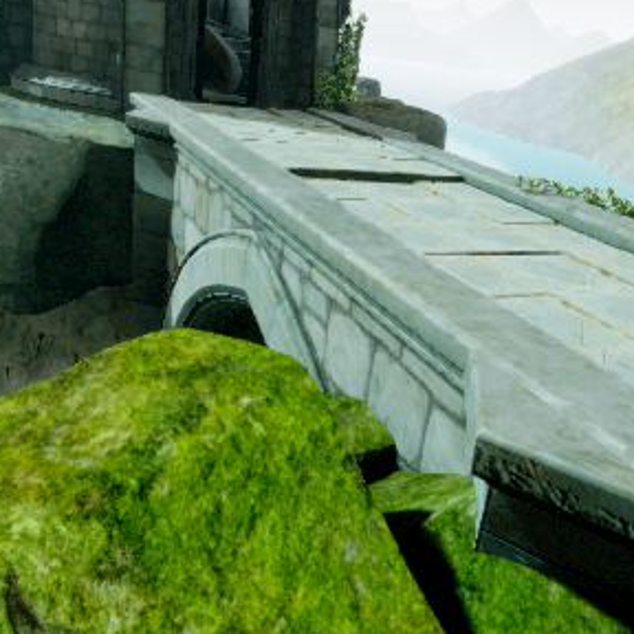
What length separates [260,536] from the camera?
299cm

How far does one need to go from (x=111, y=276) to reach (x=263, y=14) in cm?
619

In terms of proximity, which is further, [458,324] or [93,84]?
[93,84]

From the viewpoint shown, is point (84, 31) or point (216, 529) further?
point (84, 31)

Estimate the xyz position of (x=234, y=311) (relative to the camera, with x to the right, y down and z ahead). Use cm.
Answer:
(-109, -9, 975)

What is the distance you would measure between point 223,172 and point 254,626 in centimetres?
614

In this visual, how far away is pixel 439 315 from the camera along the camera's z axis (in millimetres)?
4316

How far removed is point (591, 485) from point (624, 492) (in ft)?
0.43

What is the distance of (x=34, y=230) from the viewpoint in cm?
1151

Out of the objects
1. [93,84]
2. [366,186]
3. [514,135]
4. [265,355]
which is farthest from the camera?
[514,135]

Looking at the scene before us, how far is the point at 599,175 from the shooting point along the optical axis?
49.8 m

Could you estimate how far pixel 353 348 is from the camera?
5.58 meters

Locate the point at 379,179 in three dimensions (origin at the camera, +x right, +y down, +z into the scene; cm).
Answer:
(85, -182, 918)

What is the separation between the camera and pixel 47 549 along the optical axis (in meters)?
2.61

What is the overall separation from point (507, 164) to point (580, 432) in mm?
58541

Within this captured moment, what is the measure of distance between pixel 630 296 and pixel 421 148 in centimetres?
593

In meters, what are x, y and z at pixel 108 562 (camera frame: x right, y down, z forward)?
(-0.76, 0.90, 2.69)

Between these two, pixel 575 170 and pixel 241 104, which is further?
pixel 575 170

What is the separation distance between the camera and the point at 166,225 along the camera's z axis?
447 inches

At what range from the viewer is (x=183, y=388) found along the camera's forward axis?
3.54 m

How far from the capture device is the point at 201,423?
3.26 m

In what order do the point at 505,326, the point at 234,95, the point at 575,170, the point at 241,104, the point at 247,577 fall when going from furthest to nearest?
the point at 575,170, the point at 234,95, the point at 241,104, the point at 505,326, the point at 247,577

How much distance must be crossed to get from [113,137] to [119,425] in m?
9.58
